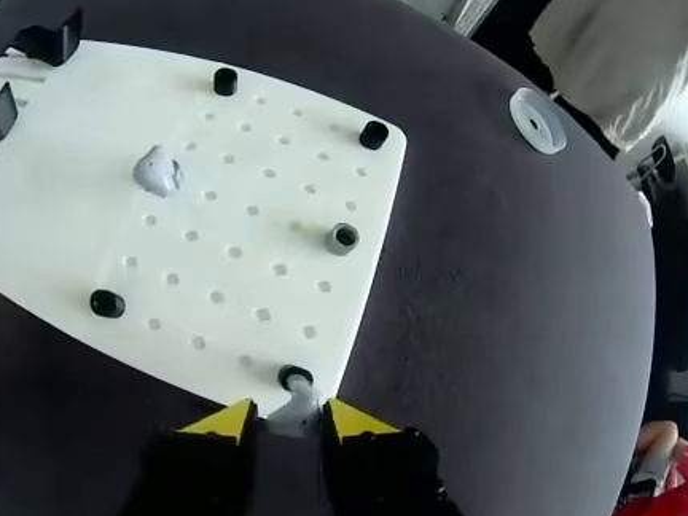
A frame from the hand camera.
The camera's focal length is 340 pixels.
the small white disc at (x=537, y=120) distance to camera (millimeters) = 247
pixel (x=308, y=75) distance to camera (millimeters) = 181
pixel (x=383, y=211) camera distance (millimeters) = 164
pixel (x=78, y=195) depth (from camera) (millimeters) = 119
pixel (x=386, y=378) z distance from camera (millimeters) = 148
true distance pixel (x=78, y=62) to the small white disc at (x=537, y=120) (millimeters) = 351
